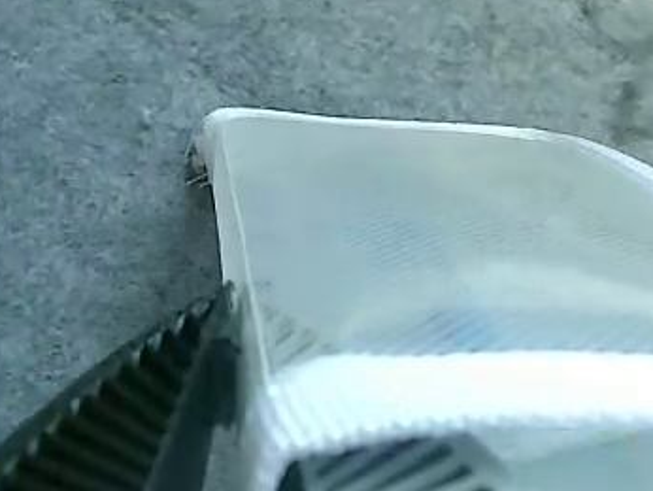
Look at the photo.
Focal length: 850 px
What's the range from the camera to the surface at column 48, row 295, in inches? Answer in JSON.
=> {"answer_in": 10.6}
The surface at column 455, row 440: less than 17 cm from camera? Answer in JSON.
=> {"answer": true}
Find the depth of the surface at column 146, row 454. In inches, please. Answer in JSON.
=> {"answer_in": 3.9}
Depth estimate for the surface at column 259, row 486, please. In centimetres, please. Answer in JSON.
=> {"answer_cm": 9.6}
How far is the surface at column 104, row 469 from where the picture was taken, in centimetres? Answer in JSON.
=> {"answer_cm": 9.4}
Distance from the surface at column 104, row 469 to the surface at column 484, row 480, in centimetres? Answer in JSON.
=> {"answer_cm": 4.0}
